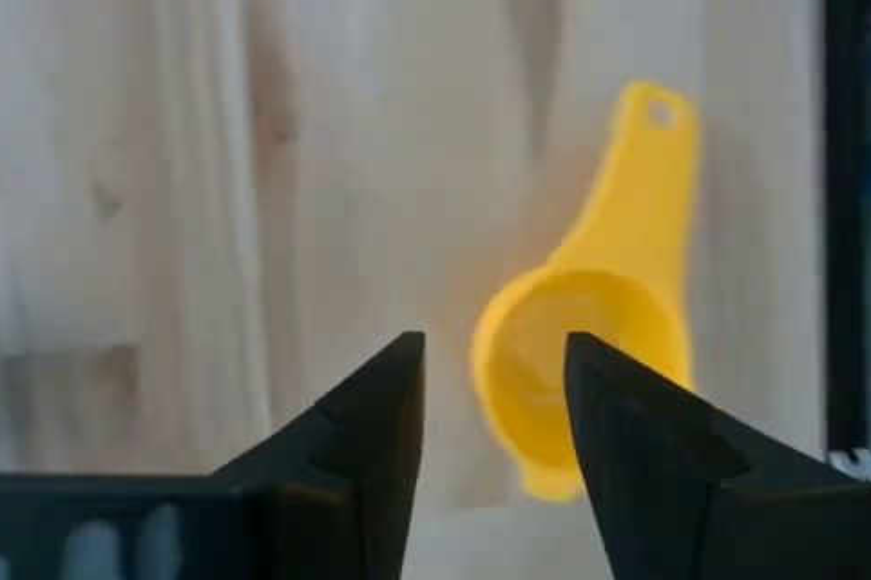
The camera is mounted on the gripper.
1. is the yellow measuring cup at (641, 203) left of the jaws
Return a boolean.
False
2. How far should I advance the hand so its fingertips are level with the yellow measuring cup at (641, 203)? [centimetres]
9.0
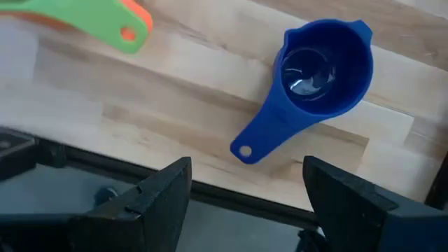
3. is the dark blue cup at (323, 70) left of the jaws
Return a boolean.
False
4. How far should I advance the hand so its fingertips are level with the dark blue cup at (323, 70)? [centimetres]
12.7
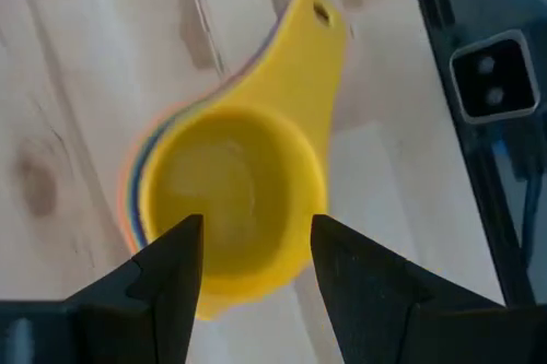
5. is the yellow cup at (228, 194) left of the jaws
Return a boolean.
True
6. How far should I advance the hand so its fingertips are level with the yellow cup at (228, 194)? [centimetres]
4.0
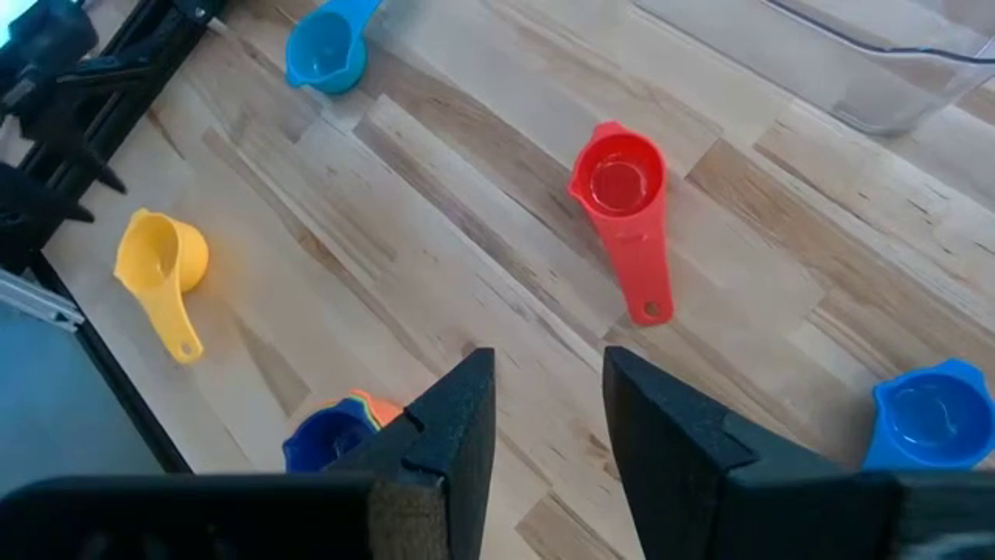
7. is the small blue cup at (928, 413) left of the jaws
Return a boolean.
False
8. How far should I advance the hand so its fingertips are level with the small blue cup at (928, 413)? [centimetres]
14.4
